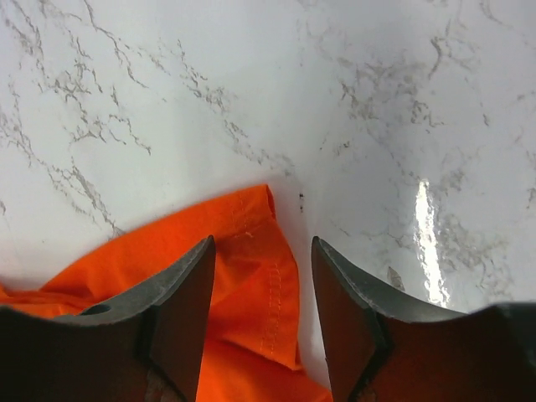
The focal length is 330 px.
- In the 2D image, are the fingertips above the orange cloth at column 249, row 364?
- Yes.
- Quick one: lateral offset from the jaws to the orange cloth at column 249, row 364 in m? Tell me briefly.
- About 0.006 m left.
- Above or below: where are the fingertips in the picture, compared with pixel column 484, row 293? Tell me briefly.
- In the picture, the fingertips are above pixel column 484, row 293.
